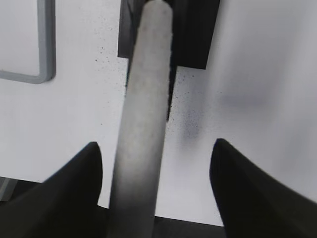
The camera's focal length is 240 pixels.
The lateral move that lines the hand up with the pale cylindrical handle near (144, 124) is 5 millimeters left.
